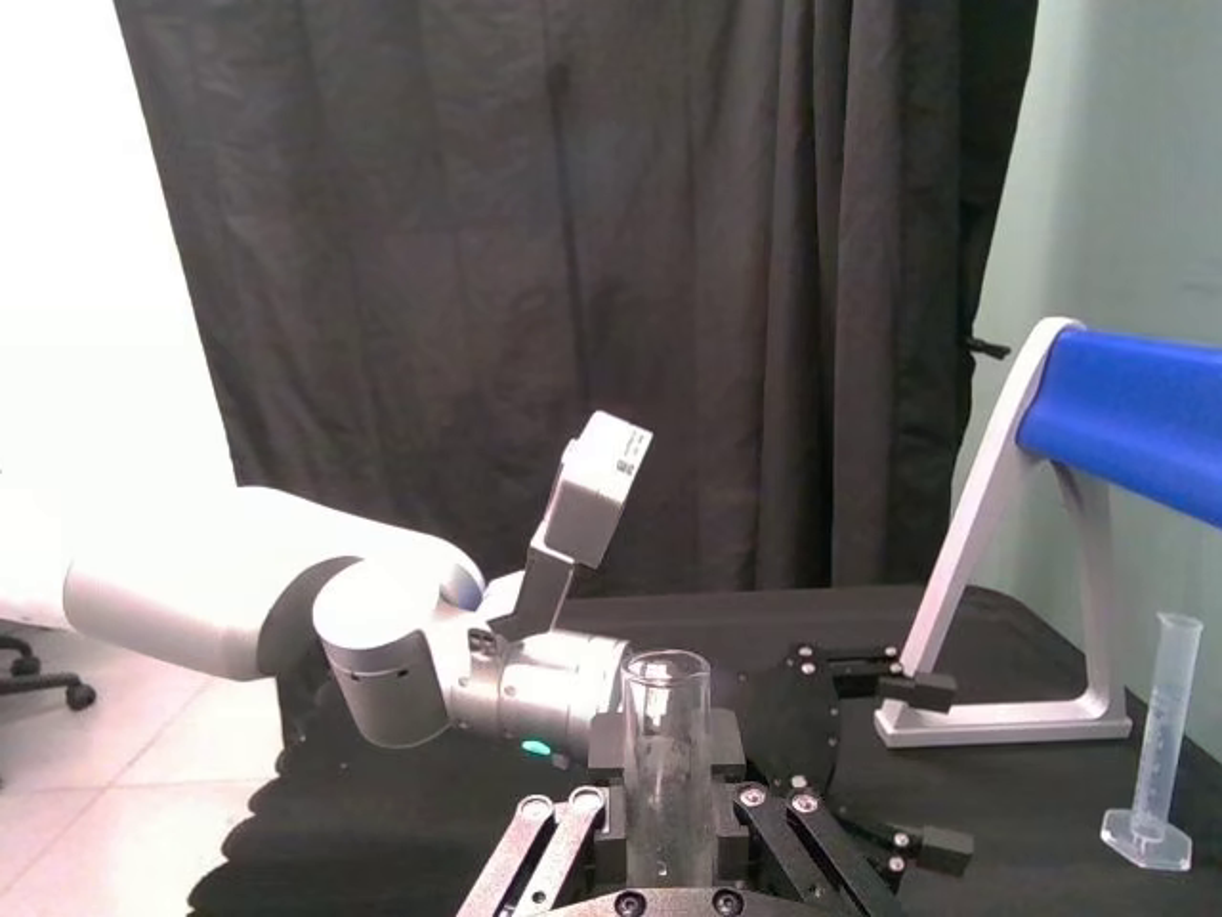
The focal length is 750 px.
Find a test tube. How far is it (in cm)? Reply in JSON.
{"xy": [667, 755], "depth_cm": 14.4}
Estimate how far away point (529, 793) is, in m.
0.466
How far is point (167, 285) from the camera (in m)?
1.496
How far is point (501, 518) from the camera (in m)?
1.256
